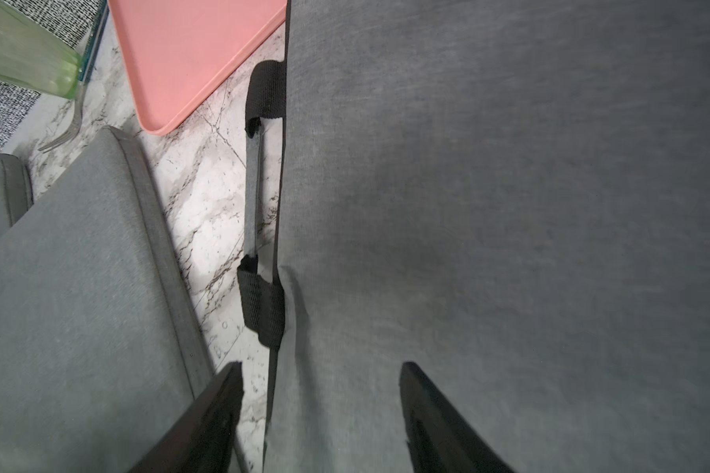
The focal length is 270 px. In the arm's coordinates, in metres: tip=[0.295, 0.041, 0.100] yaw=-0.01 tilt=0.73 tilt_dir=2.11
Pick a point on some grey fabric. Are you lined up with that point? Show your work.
Grey fabric: pixel (495, 229)
Going straight down, the gripper lands at: (369, 347)
Error right in the image ≈ 0.061 m
Error up in the image ≈ 0.057 m
Image right, in the arm's axes = (cos(yaw), sin(yaw)) = (cos(-0.01), sin(-0.01)) = (1.000, -0.010)
Image up, in the arm's axes = (-sin(yaw), cos(yaw)) = (0.010, 1.000)
Move = error right · image right + error up · image up = 0.061 · (1.000, -0.010) + 0.057 · (0.010, 1.000) = (0.062, 0.056) m
New position = tip + move = (0.295, 0.041) + (0.062, 0.056) = (0.357, 0.097) m
Distance to move = √(0.062² + 0.056²) = 0.084 m
Lined up (within 0.02 m)? 0.084 ≥ 0.02, so no
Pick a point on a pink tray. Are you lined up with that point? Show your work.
Pink tray: pixel (185, 41)
Going straight down, the gripper lands at: (369, 347)
Error right in the image ≈ -0.202 m
Error up in the image ≈ 0.265 m
Image right, in the arm's axes = (cos(yaw), sin(yaw)) = (cos(-0.01), sin(-0.01)) = (1.000, -0.010)
Image up, in the arm's axes = (-sin(yaw), cos(yaw)) = (0.010, 1.000)
Move = error right · image right + error up · image up = -0.202 · (1.000, -0.010) + 0.265 · (0.010, 1.000) = (-0.199, 0.267) m
New position = tip + move = (0.295, 0.041) + (-0.199, 0.267) = (0.096, 0.308) m
Distance to move = √((-0.199)² + 0.267²) = 0.333 m
Lined up (within 0.02 m)? 0.333 ≥ 0.02, so no
